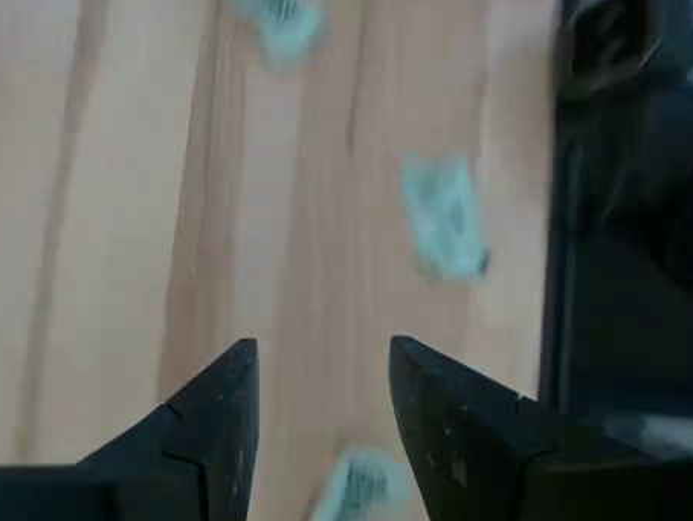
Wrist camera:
Determine the left-right offset of the desk sachet at (356, 488) from the fingertips. [cm]
Answer:
2.6 cm to the right
Robot self-check: advance 17 cm in gripper direction; still short of the desk sachet at (356, 488)?
Answer:
no
